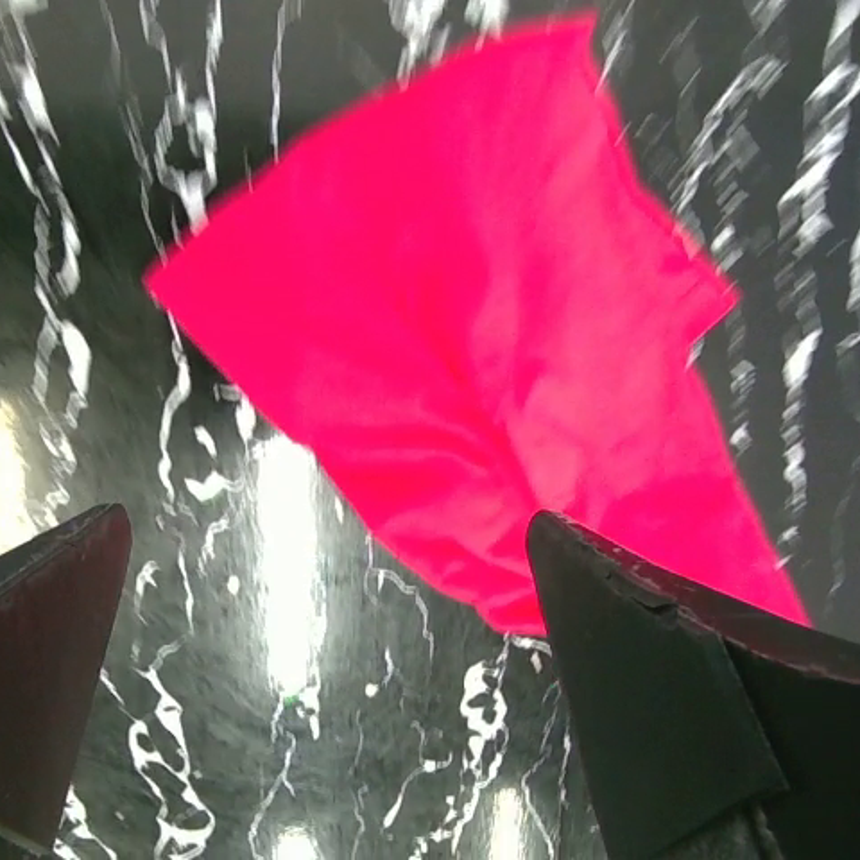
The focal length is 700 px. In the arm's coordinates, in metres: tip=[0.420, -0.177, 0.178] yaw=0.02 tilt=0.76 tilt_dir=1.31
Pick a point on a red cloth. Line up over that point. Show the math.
Red cloth: pixel (452, 294)
Where the gripper would land: (234, 426)
Error right in the image ≈ 0.088 m
Error up in the image ≈ 0.058 m
Image right, in the arm's axes = (cos(yaw), sin(yaw)) = (cos(0.02), sin(0.02)) = (1.000, 0.020)
Image up, in the arm's axes = (-sin(yaw), cos(yaw)) = (-0.020, 1.000)
Move = error right * image right + error up * image up = 0.088 * (1.000, 0.020) + 0.058 * (-0.020, 1.000) = (0.087, 0.060) m
Target = tip + move = (0.420, -0.177) + (0.087, 0.060) = (0.507, -0.117) m
Length of the move = sqrt(0.087^2 + 0.060^2) = 0.106 m
Lined up to begin with (within 0.02 m)? 0.106 >= 0.02, so no
